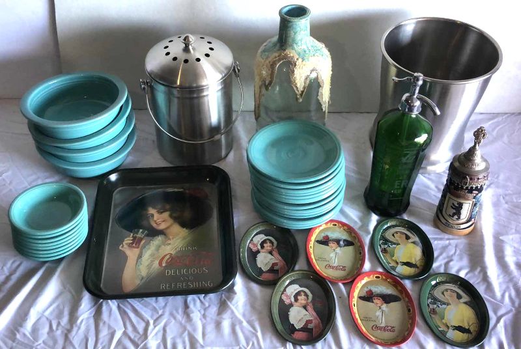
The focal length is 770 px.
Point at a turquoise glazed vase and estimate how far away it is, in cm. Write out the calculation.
Location: (292, 72)
Opposite edges: (287, 119), (297, 4)
Size in the image = √((297 − 287)² + (119 − 4)²) = 115 px
Real size ≈ 23.7 cm
Distance from the camera = focal length × real size ÷ size in the image = 770 × 23.7 ÷ 115 = 158.7 cm
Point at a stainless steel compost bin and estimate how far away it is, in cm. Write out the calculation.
Location: (191, 97)
Opposite edges: (186, 34), (198, 164)
Size in the image = √((198 − 186)² + (164 − 34)²) = 131 px
Real size ≈ 26.1 cm
Distance from the camera = focal length × real size ÷ size in the image = 770 × 26.1 ÷ 131 = 153.4 cm
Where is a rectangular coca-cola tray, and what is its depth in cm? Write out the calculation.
Location: (161, 233)
Opposite edges: (86, 262), (232, 208)
Size in the image = √((232 − 86)² + (262 − 208)²) = 156 px
Real size ≈ 30.5 cm
Distance from the camera = focal length × real size ÷ size in the image = 770 × 30.5 ÷ 156 = 150.5 cm
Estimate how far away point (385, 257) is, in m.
1.478
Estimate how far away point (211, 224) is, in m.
1.535
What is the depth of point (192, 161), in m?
1.644
